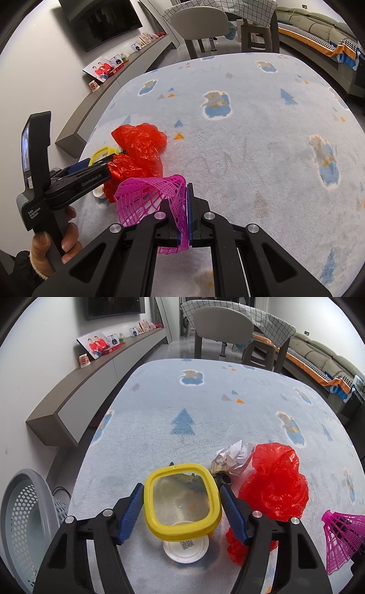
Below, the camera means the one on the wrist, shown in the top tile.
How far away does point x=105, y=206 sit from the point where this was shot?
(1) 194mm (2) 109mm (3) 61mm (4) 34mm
1

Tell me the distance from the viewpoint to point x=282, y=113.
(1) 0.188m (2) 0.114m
1

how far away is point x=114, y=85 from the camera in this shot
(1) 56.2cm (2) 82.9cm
2

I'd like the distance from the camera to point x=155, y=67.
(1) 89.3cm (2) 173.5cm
2

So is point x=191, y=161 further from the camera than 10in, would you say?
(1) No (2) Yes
1

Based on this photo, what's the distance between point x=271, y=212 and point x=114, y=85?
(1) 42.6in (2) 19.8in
1

